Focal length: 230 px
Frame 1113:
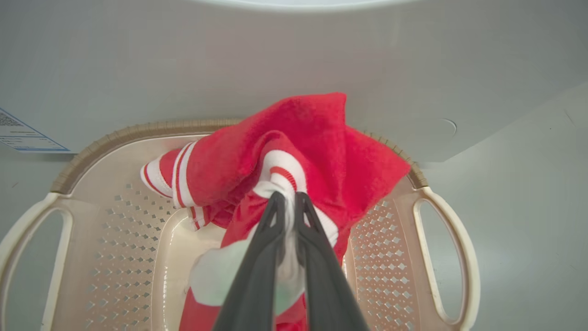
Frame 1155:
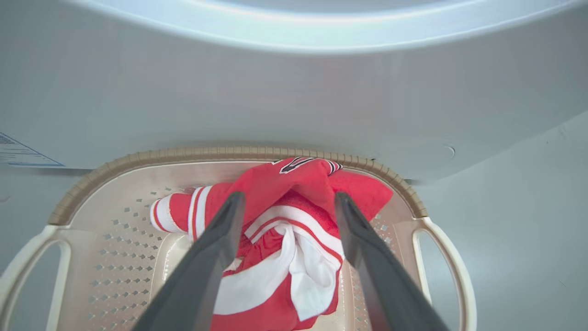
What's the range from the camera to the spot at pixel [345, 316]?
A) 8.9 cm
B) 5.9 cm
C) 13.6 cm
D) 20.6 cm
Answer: D)
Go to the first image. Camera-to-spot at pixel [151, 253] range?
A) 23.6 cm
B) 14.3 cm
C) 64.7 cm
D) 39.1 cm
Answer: A)
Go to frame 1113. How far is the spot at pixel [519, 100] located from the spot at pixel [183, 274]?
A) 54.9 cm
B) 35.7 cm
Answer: B)
